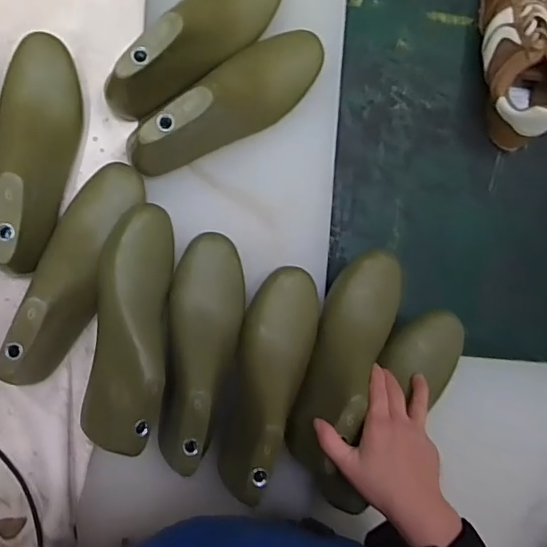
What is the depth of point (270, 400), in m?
0.475
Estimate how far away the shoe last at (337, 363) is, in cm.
52.4
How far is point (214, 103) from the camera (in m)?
0.482
